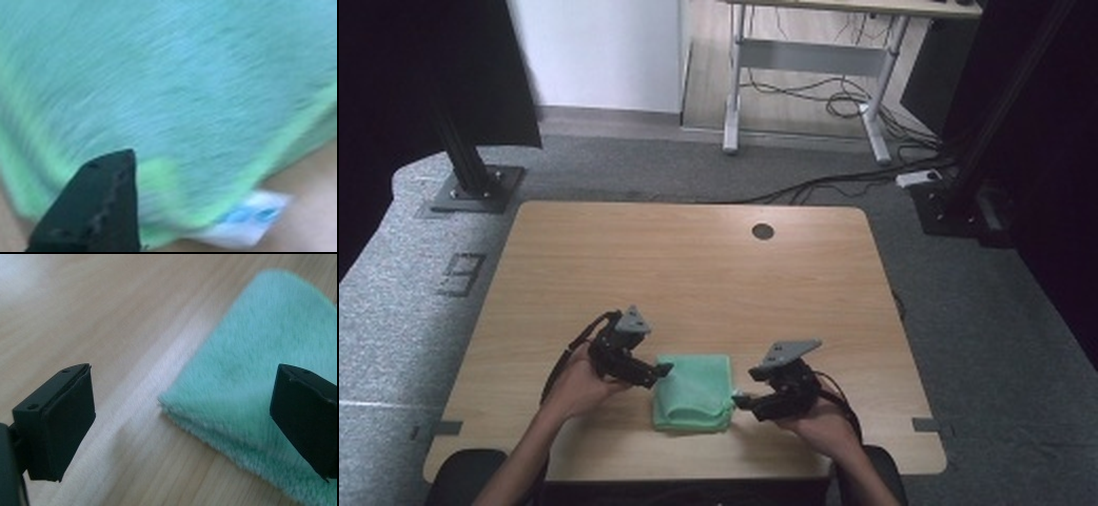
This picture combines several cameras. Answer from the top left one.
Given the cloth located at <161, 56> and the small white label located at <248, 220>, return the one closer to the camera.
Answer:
small white label
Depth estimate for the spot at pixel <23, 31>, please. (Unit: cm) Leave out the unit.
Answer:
17.8
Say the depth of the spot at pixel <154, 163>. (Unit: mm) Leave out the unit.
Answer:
145
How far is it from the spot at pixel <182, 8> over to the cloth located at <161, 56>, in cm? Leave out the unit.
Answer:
2.0
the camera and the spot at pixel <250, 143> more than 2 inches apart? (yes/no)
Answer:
yes
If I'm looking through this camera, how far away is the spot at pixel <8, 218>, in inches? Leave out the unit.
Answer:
6.5
